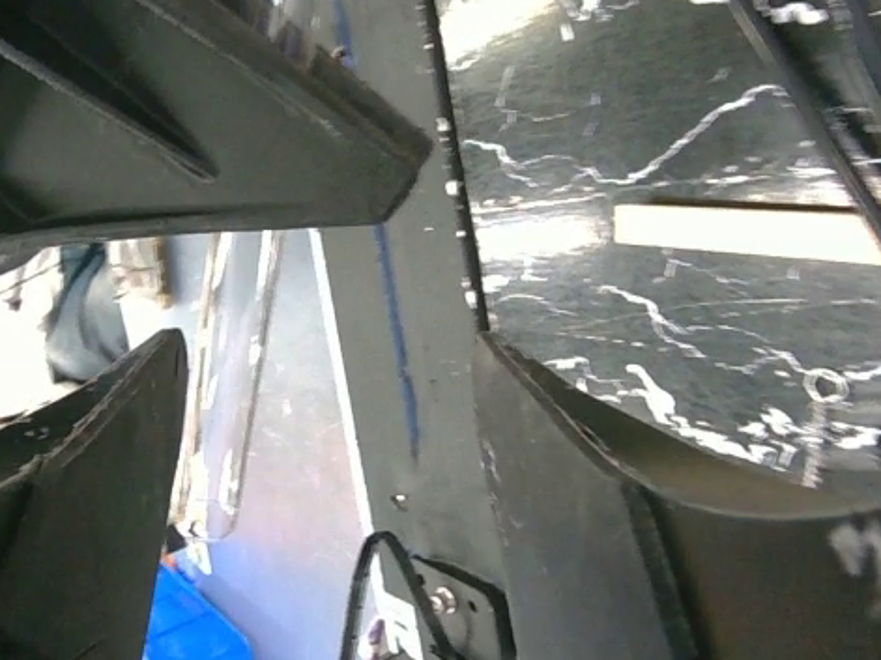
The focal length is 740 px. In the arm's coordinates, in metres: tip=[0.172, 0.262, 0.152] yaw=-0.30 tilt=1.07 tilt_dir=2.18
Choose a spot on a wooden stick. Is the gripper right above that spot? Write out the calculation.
Wooden stick: pixel (801, 234)
Going straight down, the gripper lands at: (699, 238)
Gap right in the image ≈ 0.028 m
Gap up in the image ≈ 0.008 m
Image right, in the arm's axes = (cos(yaw), sin(yaw)) = (cos(-0.30), sin(-0.30)) = (0.955, -0.296)
Image up, in the arm's axes = (-sin(yaw), cos(yaw)) = (0.296, 0.955)
Move = gap right · image right + gap up · image up = 0.028 · (0.955, -0.296) + 0.008 · (0.296, 0.955) = (0.029, -0.001) m
Goal = tip + move = (0.172, 0.262) + (0.029, -0.001) = (0.201, 0.261) m
Distance to move = √(0.029² + (-0.001)²) = 0.029 m
Lined up (within 0.02 m)? 0.029 ≥ 0.02, so no
